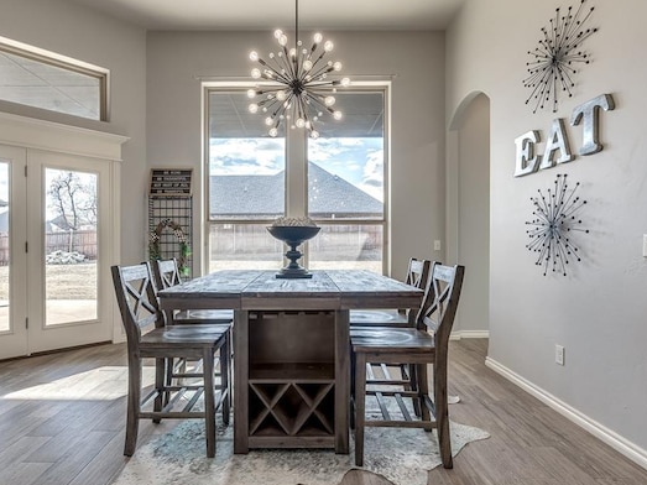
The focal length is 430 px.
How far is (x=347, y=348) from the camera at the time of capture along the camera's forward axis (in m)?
2.11

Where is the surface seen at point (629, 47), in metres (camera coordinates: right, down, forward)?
(1.56, -1.00, 2.33)

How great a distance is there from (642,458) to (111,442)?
2.72m

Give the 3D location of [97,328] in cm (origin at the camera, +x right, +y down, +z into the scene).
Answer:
(-244, 93, 441)

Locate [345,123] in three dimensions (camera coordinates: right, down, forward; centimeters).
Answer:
(25, -139, 506)

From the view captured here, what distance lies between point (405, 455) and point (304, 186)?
3370 mm

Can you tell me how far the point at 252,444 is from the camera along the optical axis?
6.96ft

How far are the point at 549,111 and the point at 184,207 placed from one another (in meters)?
3.62

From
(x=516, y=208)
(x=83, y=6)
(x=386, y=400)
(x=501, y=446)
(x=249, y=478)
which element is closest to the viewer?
(x=249, y=478)

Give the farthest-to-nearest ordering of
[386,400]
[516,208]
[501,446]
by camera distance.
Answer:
1. [516,208]
2. [386,400]
3. [501,446]

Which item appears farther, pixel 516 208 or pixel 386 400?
pixel 516 208

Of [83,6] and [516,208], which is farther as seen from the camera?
[83,6]

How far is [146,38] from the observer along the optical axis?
190 inches

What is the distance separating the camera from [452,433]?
8.05ft

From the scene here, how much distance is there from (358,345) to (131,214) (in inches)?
142

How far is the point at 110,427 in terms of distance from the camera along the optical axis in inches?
96.3

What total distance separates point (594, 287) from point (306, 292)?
174cm

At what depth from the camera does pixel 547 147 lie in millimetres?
3026

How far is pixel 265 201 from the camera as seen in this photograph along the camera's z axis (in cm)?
499

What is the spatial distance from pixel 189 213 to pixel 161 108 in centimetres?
126

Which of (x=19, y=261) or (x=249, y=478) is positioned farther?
(x=19, y=261)

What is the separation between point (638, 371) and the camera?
7.30ft

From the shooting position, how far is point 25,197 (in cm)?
393
